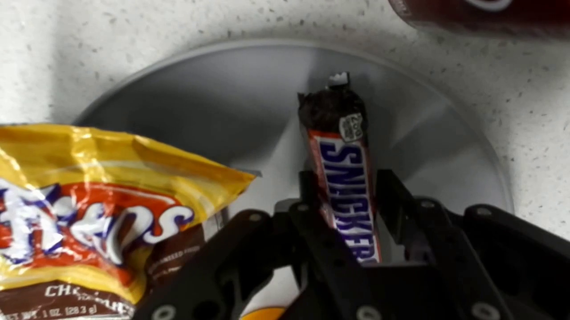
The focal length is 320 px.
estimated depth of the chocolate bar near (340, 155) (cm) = 13.8
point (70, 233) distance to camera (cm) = 13.4
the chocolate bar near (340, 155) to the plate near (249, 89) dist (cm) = 5.3
